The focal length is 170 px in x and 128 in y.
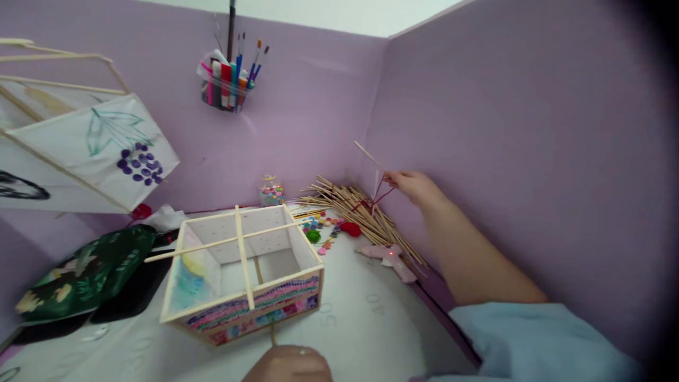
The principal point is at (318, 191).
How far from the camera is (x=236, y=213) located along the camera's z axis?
30.6cm

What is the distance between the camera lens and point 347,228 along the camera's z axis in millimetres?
496

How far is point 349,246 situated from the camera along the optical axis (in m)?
0.45

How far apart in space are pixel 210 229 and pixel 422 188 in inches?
16.26

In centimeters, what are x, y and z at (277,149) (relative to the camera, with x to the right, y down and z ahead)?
(-12.5, -17.0, 51.4)

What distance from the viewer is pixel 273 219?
0.36 meters

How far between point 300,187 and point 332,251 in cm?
31.3

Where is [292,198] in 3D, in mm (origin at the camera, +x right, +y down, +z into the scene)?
(-101, 37, 652)

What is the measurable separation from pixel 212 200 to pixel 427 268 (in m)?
0.67

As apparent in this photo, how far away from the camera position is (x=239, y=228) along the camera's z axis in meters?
0.27

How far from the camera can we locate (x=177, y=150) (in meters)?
0.49

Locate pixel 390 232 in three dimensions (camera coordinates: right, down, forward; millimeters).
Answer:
(211, 162, 487)

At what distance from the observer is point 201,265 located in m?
0.30

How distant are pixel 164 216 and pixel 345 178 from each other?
2.048 ft

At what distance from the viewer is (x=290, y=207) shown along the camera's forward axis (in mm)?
623

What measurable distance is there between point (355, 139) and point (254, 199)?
0.43 m

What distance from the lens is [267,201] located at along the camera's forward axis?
0.53 m

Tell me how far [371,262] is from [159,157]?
570mm
